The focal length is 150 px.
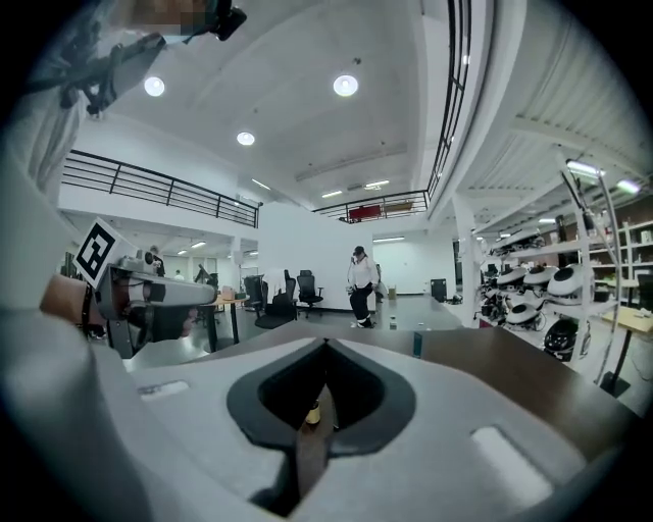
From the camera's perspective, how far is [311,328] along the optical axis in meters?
0.82

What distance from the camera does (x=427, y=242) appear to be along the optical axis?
16.252ft

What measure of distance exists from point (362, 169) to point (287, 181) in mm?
3639

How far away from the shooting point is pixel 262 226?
4.98m

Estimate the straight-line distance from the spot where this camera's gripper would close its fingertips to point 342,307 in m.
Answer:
3.91

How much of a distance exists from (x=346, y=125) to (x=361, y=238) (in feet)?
13.23

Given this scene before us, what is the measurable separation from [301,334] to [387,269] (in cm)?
518.2

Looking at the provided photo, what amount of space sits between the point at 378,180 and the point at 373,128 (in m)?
3.27

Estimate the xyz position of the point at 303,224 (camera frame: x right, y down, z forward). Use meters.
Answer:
(-0.733, -1.179, 4.364)

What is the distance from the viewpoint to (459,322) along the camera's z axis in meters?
2.26

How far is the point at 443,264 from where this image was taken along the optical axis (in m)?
4.72

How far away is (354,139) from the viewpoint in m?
4.74

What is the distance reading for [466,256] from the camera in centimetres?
201.3

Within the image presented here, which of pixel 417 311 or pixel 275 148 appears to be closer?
pixel 417 311

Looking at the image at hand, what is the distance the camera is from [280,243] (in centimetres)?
462.3

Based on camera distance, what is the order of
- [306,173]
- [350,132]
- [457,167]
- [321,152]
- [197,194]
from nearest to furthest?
[457,167], [197,194], [350,132], [321,152], [306,173]

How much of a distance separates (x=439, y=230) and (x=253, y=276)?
6.43 metres

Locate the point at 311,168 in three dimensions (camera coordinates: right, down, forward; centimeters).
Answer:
(-78.6, -446.4, 640.2)

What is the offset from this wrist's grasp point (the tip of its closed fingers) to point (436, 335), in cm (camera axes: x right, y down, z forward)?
(49.5, 26.9, 47.4)

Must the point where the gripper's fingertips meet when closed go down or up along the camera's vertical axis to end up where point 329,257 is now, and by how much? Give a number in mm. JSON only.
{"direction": "up", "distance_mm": 258}

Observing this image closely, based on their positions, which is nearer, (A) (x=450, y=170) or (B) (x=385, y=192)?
(A) (x=450, y=170)

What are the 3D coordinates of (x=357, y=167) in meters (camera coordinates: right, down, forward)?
(1.344, -4.549, 6.403)

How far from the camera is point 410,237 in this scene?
519.0cm

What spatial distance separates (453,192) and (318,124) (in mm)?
4661

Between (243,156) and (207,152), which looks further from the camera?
(243,156)

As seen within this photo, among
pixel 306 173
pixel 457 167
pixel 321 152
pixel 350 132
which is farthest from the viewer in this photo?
pixel 306 173

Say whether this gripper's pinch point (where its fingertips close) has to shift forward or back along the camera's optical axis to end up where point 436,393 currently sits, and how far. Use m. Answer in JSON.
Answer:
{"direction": "back", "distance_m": 0.059}
